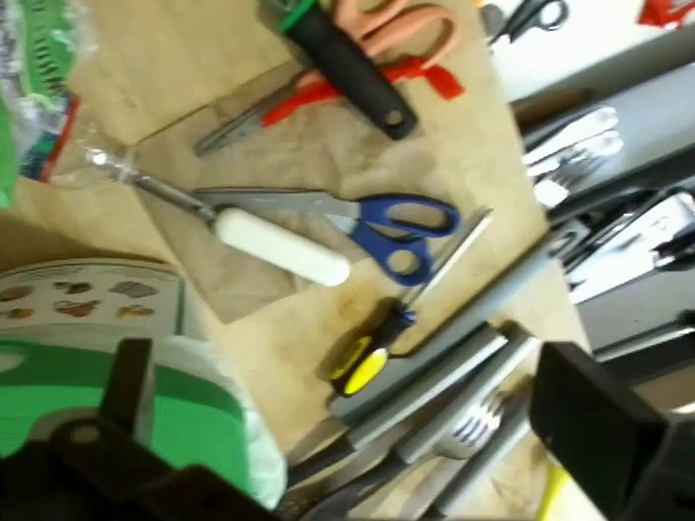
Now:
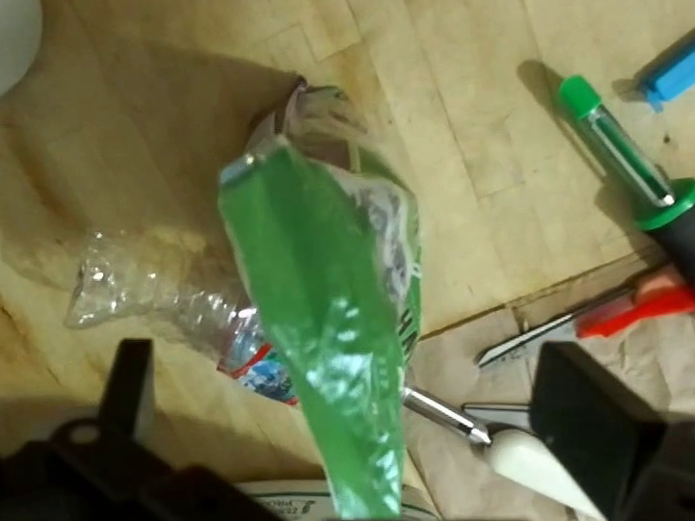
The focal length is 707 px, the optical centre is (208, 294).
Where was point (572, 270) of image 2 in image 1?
[251, 73]
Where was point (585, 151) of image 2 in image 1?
out of view
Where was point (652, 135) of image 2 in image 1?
out of view
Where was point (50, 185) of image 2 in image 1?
out of view
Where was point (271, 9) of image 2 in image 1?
out of view
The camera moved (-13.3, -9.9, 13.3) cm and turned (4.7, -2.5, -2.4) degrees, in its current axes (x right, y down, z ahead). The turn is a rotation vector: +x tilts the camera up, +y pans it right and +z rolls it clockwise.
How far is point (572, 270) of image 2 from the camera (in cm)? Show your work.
In image 1: (251, 73)
Lens distortion: small
Without the rotation = (251, 73) rotated by (-4.7, 2.5, 2.4) degrees = (289, 137)
Shift in x = 289 − 572 = -283 px
Pixels from centre = 289 − 208 = 81 px
Depth = (focal length × move right − pixels from centre × move ahead) / shift = (707 × (-13.3) − 81 × 13.3) / (-283) = (-9403.1 − 1077.3) / (-283) = -10480.4 / (-283) = 37.0 cm
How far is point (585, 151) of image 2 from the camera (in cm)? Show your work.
In image 1: out of view, so can't triangulate
Depth ≈ 34.5 cm
